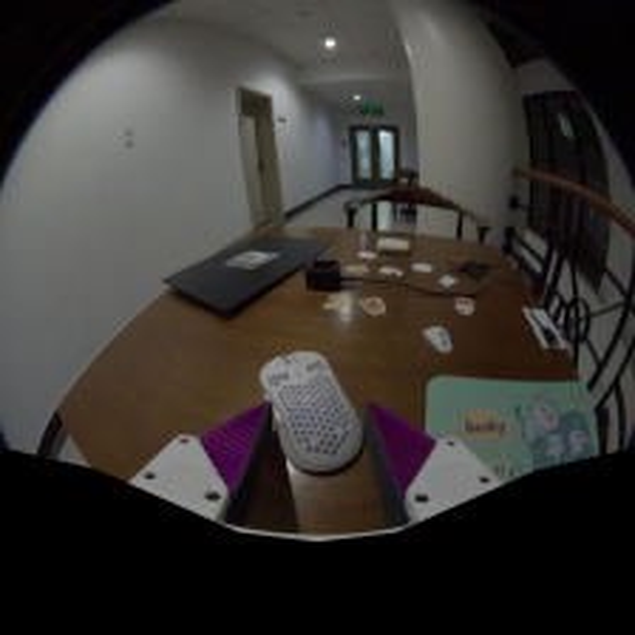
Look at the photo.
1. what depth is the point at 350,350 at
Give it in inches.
The point at 350,350 sits about 10.7 inches away.
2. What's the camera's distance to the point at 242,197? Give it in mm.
I'd estimate 2647 millimeters.
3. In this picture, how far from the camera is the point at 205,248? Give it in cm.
About 227.0 centimeters.
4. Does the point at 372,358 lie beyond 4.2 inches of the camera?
yes
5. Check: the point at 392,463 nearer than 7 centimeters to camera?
no
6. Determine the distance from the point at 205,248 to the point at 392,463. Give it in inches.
Best guess: 101.8 inches.
